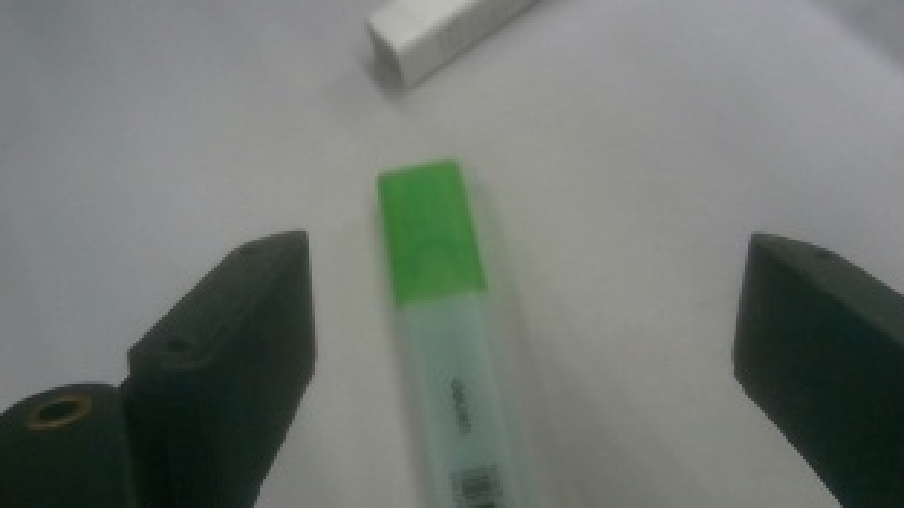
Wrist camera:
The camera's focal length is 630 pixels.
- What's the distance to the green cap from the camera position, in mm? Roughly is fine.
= 171
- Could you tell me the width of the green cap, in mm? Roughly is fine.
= 23
